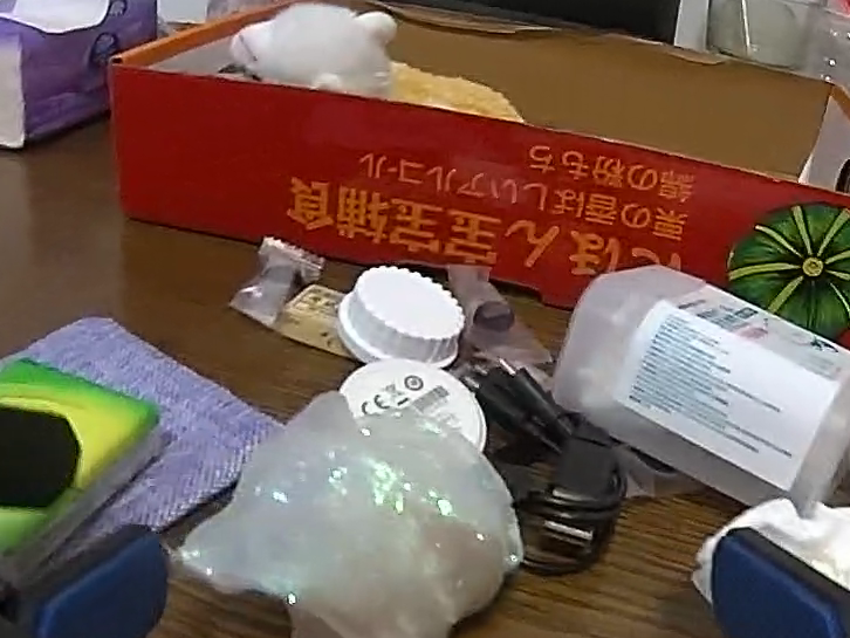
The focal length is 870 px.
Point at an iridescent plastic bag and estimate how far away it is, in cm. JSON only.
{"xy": [378, 528], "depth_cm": 15.1}
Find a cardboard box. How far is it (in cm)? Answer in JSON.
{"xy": [735, 175], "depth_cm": 28.6}
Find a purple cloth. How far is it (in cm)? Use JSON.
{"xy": [208, 427], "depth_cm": 23.9}
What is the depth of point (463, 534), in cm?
16.0
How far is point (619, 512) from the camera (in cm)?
21.3
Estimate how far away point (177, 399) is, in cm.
25.0
